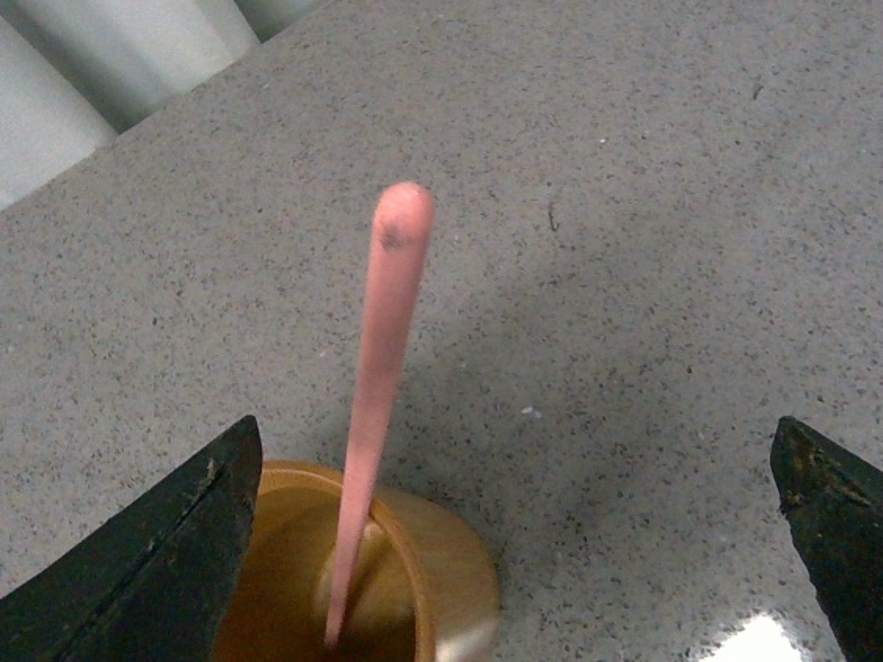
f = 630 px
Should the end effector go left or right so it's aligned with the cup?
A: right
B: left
B
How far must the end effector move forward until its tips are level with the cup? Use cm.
1 cm.
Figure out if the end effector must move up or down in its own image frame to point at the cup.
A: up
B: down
B
